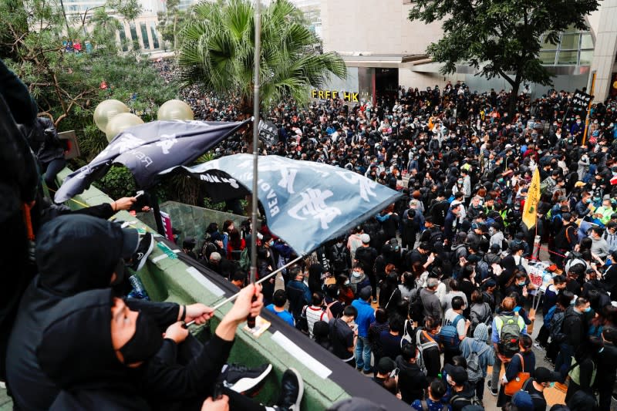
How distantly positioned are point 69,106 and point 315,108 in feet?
51.3

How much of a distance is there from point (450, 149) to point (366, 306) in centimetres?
951

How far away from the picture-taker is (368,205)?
3557 millimetres

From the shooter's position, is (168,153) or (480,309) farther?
(480,309)

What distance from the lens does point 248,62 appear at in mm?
8906

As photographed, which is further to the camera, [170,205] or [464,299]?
[170,205]

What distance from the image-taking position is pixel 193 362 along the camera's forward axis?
2.00m

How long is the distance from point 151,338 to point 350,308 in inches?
135

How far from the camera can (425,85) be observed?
90.9 feet

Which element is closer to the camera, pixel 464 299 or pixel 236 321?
pixel 236 321

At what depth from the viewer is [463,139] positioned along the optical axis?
14.5 meters

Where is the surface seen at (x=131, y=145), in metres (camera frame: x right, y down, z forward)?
(-1.94, -0.66, 4.77)

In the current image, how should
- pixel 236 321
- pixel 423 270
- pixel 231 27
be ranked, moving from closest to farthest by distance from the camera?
1. pixel 236 321
2. pixel 423 270
3. pixel 231 27

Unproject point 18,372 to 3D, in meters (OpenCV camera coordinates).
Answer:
(-1.31, 0.75, 1.96)

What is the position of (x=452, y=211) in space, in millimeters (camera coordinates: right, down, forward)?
(2856, 123, 8648)

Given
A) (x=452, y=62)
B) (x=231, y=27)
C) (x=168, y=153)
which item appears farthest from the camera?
(x=452, y=62)

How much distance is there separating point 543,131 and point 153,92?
13364 mm

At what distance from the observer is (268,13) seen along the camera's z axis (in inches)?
357

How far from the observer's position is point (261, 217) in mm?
9414

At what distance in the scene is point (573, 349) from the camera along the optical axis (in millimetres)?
5109

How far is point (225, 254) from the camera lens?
737 centimetres

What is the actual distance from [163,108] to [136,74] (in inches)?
218

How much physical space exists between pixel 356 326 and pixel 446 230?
4.39 metres
